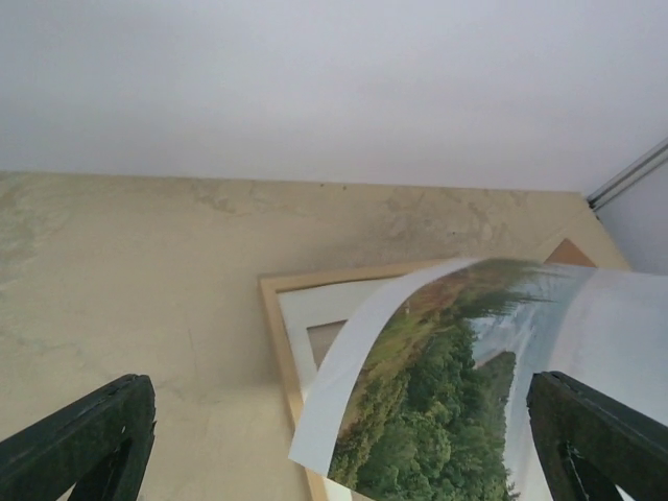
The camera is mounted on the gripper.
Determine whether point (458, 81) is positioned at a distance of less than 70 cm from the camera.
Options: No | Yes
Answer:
Yes
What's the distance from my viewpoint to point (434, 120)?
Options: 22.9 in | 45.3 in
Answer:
22.9 in
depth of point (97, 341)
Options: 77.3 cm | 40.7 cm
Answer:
40.7 cm
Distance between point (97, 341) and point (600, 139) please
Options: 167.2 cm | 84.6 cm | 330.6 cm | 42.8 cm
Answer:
84.6 cm
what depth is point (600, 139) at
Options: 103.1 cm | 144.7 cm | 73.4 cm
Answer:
73.4 cm
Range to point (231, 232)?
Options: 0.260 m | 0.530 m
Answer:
0.530 m
